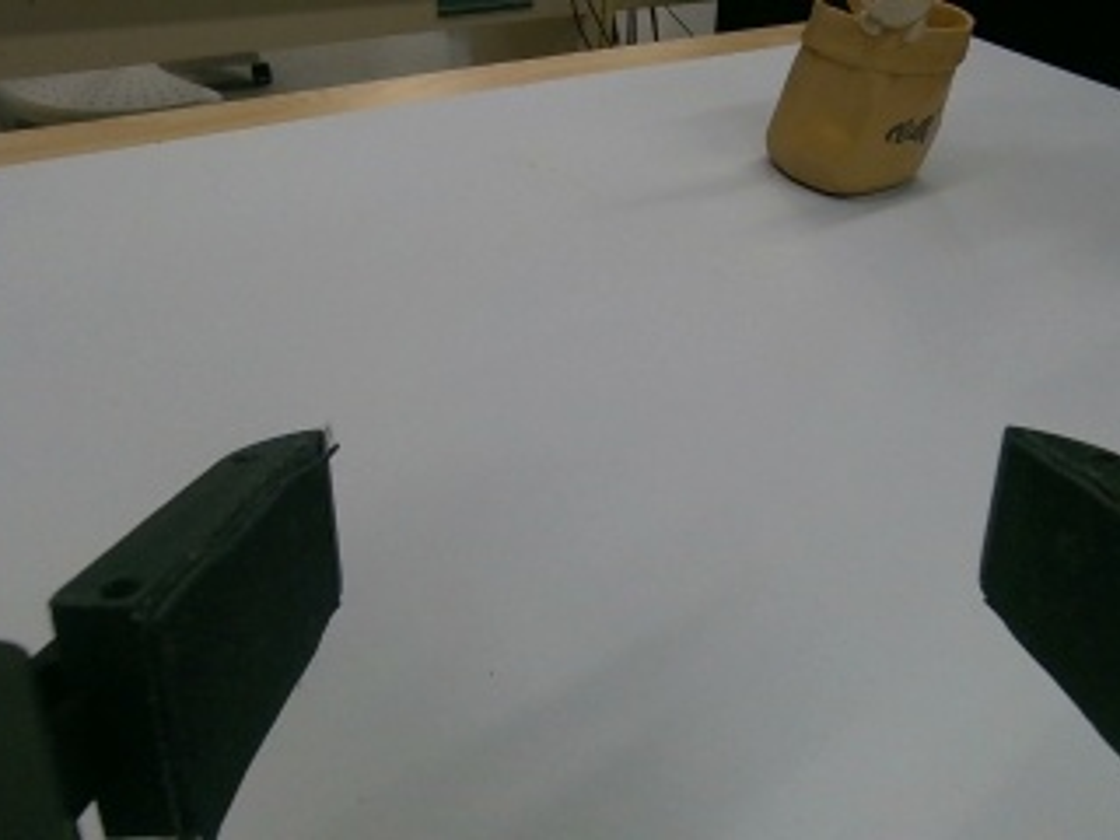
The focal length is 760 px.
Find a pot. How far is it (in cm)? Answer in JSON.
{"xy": [866, 99], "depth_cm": 34.2}
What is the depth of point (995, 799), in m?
0.163
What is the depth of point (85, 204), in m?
0.320
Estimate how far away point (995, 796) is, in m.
0.163
